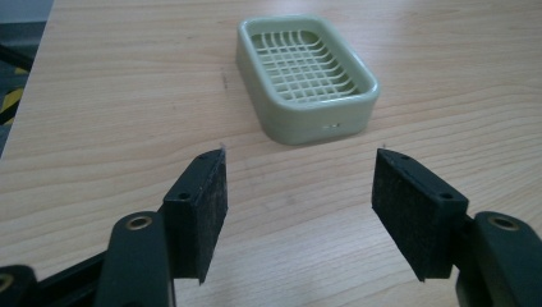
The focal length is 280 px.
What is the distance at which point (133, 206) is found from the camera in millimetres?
157

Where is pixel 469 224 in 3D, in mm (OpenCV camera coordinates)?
(49, 18, 68)

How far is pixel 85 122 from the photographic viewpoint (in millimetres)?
192

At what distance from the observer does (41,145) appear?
0.177m

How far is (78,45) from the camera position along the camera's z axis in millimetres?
245

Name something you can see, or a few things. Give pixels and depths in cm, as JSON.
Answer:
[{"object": "green soap dish", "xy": [306, 77], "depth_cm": 21.9}]

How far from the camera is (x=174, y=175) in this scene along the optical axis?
173mm

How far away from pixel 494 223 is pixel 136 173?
17.2 cm

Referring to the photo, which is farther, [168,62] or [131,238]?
[168,62]

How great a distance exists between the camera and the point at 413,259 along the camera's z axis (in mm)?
78

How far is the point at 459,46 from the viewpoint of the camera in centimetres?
30.7

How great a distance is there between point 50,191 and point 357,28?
12.46 inches

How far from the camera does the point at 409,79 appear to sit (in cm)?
26.0

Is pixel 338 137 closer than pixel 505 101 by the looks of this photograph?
Yes

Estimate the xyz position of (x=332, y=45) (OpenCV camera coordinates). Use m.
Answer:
(0.054, -0.092, 0.235)

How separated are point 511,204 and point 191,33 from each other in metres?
0.298

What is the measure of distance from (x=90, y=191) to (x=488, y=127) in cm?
29.9

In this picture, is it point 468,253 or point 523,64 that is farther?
point 523,64
